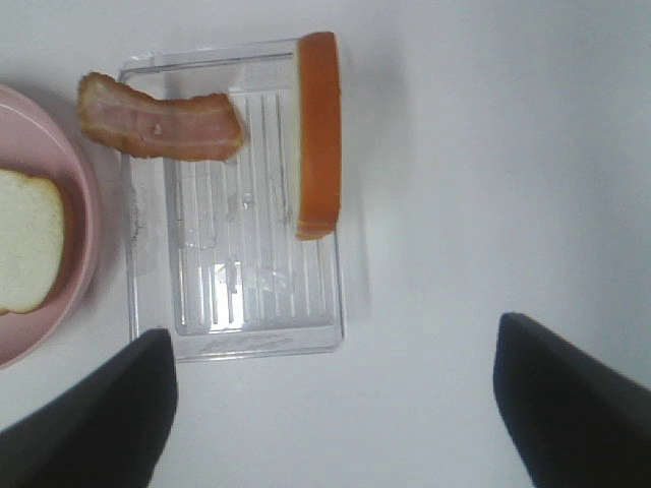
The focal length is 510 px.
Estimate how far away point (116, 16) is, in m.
0.374
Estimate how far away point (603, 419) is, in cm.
7.8
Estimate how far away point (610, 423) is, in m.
0.076
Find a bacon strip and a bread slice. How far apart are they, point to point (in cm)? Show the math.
Bacon strip: at (195, 129), depth: about 35.9 cm
Bread slice: at (33, 218), depth: about 35.0 cm
Offset across the image: about 12.5 cm
Depth offset = 35.9 - 35.0 = 0.9 cm
Straight-line distance = sqrt(offset across the image^2 + depth offset^2) = sqrt(12.5^2 + 0.9^2) = 12.5 cm
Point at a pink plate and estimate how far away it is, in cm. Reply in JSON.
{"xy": [35, 147], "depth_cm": 36.7}
